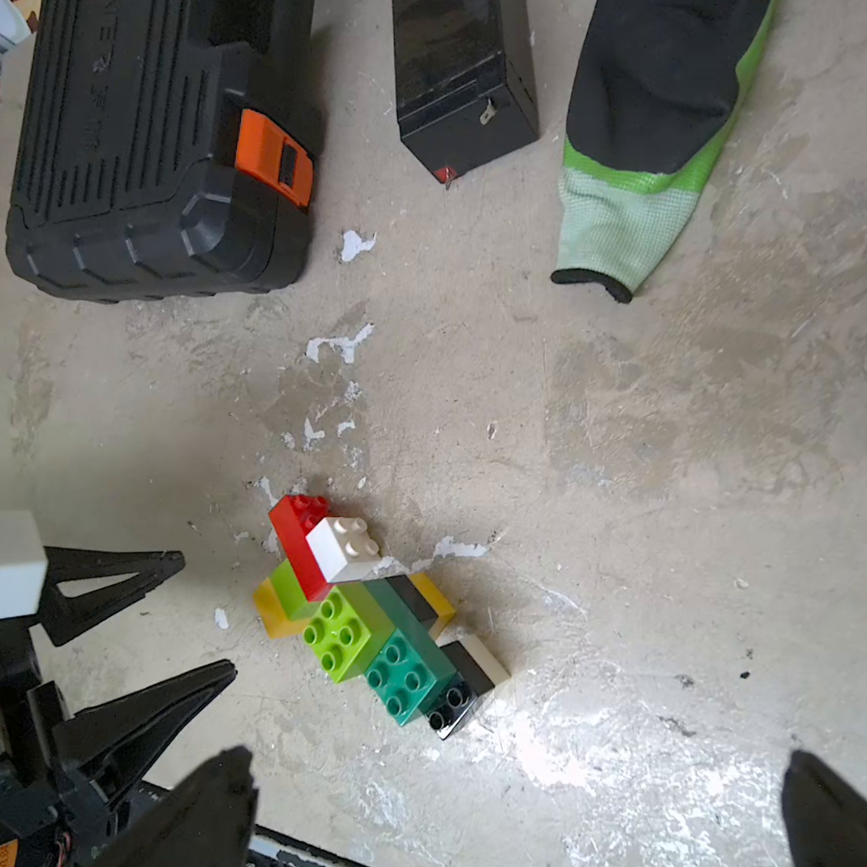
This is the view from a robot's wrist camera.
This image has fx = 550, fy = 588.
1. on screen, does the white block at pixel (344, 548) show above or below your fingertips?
above
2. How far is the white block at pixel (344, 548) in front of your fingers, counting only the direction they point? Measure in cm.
about 21.2 cm
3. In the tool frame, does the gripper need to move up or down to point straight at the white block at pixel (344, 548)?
down
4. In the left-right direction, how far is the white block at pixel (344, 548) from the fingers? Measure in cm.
left: 9.9 cm
